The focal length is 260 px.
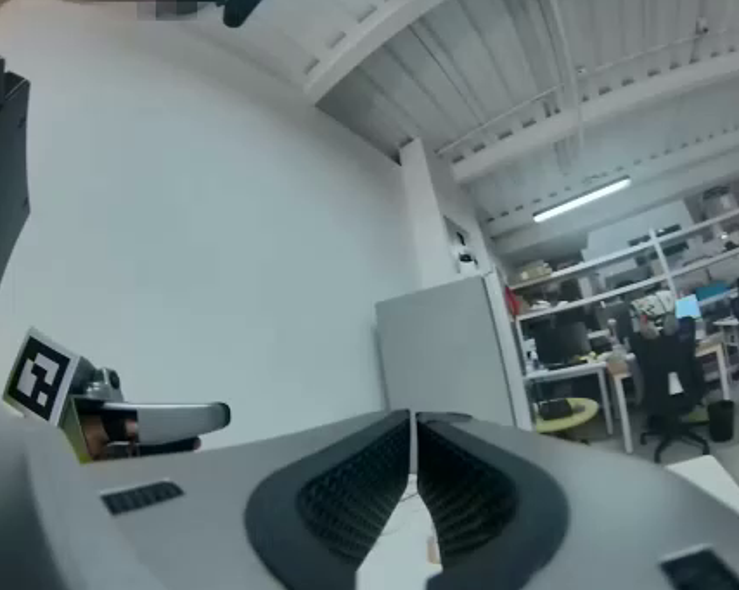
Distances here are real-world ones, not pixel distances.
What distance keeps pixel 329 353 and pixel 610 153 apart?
3523 mm

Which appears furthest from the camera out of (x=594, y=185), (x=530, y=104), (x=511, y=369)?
(x=594, y=185)

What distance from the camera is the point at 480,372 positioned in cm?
87.0

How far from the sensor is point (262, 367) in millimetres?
862

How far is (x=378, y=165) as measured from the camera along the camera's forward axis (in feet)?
5.916

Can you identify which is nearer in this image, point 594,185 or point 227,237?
point 227,237

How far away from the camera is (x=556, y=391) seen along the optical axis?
2.339 m

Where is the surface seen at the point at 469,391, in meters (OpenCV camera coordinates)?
(0.359, 0.361, 0.882)

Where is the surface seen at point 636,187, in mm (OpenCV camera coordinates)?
(3709, -1520, 2362)

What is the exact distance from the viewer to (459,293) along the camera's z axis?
958mm

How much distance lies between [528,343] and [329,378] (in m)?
2.852

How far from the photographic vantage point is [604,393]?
1849 millimetres

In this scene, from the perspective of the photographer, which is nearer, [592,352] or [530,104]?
[530,104]

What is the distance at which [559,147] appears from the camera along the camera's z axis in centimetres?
200.7

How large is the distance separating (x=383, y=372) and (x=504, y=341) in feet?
2.014

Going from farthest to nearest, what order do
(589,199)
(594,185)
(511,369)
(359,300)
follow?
(594,185)
(589,199)
(359,300)
(511,369)

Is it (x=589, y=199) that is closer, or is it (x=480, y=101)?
(x=480, y=101)

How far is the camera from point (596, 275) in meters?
2.750

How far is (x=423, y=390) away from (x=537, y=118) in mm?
2387

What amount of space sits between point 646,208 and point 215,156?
4.895 metres

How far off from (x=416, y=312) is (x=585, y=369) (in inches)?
90.16

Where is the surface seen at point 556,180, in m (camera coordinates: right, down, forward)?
(2.293, -1.436, 2.565)

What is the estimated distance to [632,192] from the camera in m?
2.409
